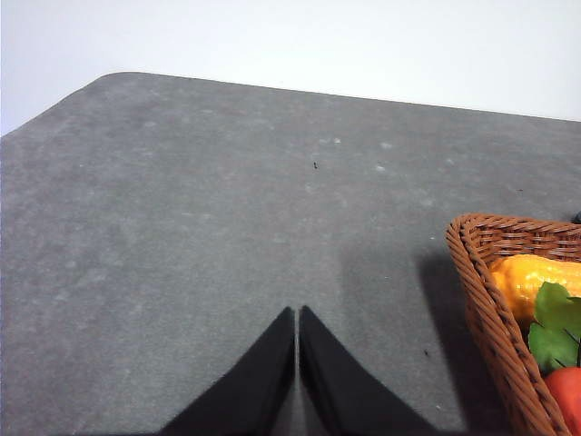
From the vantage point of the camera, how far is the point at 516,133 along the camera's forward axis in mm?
661

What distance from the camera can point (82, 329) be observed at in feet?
0.847

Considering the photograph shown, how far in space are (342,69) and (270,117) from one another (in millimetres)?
191

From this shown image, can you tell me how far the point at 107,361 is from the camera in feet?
0.791

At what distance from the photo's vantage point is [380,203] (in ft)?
1.417

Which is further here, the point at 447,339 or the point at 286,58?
the point at 286,58

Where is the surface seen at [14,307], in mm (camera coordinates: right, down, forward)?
(-185, 58, 266)

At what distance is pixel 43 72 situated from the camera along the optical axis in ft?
2.363

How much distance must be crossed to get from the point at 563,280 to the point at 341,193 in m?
0.230

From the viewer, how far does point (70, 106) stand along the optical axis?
558 millimetres

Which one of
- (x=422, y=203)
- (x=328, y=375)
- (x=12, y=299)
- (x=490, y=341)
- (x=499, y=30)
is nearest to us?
(x=328, y=375)

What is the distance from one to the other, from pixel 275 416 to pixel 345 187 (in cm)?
37.9

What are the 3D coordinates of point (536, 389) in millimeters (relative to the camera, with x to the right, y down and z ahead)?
(100, 73, 177)

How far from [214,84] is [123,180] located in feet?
1.182

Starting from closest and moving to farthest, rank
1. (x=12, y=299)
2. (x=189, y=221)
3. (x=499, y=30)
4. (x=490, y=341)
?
(x=490, y=341)
(x=12, y=299)
(x=189, y=221)
(x=499, y=30)

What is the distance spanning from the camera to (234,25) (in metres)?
0.674

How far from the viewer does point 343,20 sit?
0.667m

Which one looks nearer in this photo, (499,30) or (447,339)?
(447,339)

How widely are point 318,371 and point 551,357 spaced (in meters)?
0.194

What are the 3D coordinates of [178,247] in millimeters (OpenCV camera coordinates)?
(-100, 24, 334)

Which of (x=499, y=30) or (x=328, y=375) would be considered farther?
(x=499, y=30)

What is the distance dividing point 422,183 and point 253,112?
0.279 metres

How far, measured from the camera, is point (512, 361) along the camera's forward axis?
191 mm
